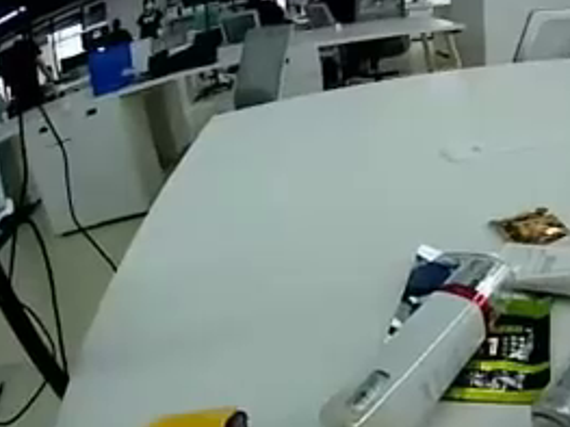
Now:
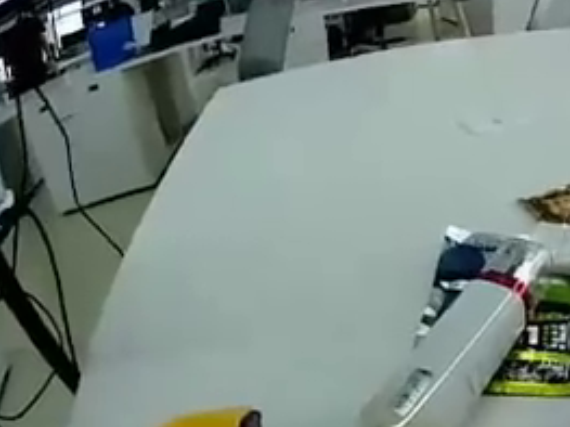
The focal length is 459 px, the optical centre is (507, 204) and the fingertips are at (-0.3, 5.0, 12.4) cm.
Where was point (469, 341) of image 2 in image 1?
[427, 348]
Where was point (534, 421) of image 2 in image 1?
[490, 426]
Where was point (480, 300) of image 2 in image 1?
[439, 310]
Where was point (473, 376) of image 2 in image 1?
[430, 382]
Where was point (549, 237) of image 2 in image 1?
[514, 255]
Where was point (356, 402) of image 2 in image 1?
[318, 401]
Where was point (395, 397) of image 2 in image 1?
[353, 395]
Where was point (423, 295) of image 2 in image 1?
[392, 309]
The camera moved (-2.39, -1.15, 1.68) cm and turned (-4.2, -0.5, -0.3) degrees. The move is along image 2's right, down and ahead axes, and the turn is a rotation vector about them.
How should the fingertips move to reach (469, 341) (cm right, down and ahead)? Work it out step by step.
In image 1: (427, 348)
Lens distortion: too large to triangulate
Depth by eye: about 25.0 cm
Right of the camera: about -2.1 cm
Down from the camera: about 7.7 cm
Offset = (right, down, depth) - fingertips = (-2.1, 7.7, 25.0) - (-0.3, 5.0, 12.4) = (-1.8, 2.7, 12.6) cm
Between the fingers? no
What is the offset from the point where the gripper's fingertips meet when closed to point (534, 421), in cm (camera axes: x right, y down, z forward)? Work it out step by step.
In image 1: (490, 426)
Lens distortion: too large to triangulate
Depth by eye: about 24.4 cm
Right of the camera: about 1.6 cm
Down from the camera: about 12.5 cm
Offset = (right, down, depth) - fingertips = (1.6, 12.5, 24.4) - (-0.3, 5.0, 12.4) = (1.9, 7.5, 12.0) cm
Between the fingers? no
